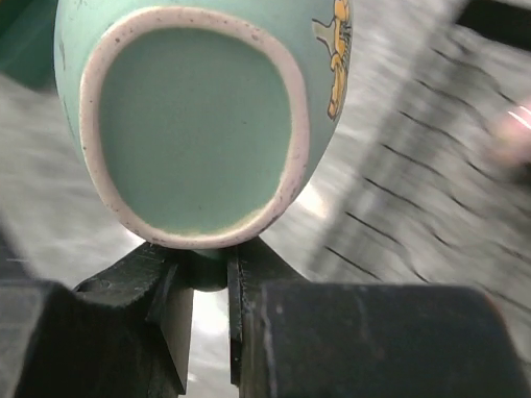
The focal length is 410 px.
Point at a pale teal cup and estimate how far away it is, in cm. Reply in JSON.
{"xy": [204, 21], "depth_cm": 6.4}
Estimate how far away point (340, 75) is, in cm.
8.4
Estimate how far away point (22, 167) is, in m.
0.52
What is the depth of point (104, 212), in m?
0.46
